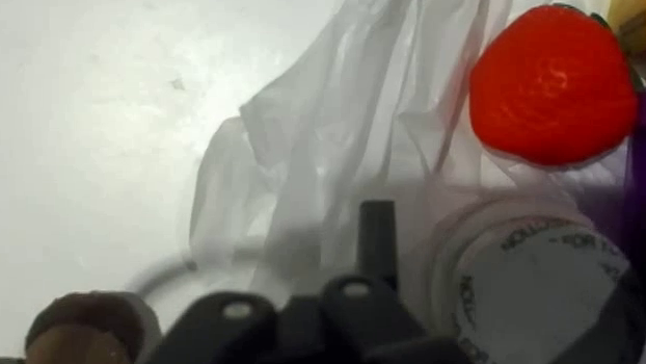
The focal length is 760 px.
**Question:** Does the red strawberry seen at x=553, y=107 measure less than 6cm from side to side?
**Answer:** yes

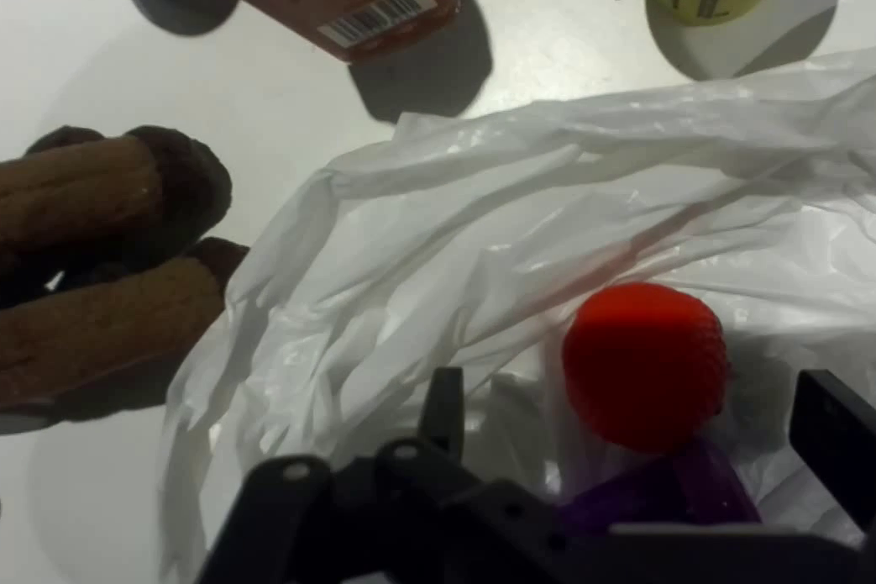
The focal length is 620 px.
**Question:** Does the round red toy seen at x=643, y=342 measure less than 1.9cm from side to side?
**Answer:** no

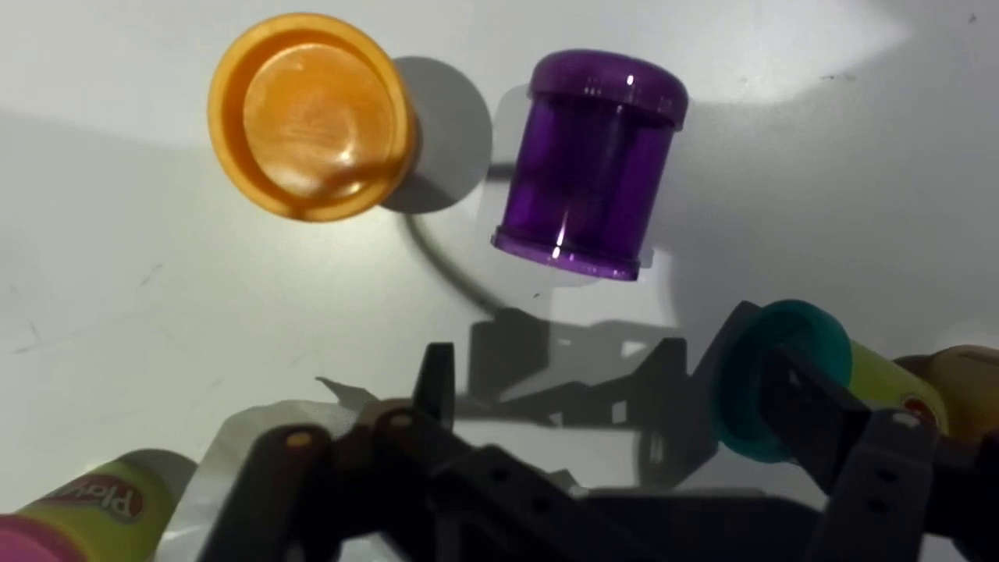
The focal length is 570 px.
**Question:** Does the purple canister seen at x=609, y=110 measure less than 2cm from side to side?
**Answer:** no

